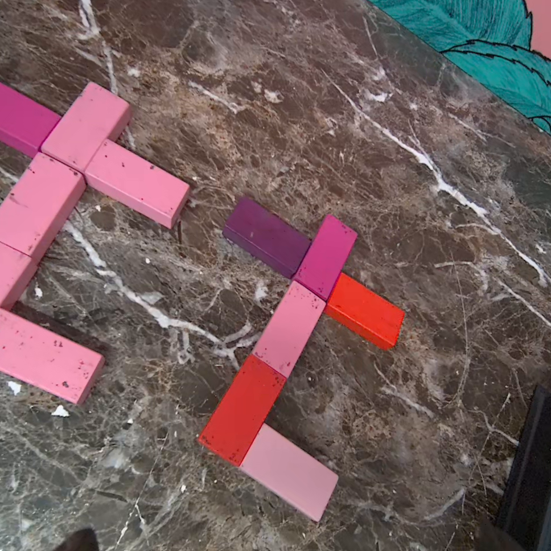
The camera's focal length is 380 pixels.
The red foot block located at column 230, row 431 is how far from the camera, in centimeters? around 23.8 cm
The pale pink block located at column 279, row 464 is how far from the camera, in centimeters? around 24.1 cm
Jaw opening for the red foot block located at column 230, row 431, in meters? around 0.029 m
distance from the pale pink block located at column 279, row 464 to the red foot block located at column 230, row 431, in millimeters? around 37 mm
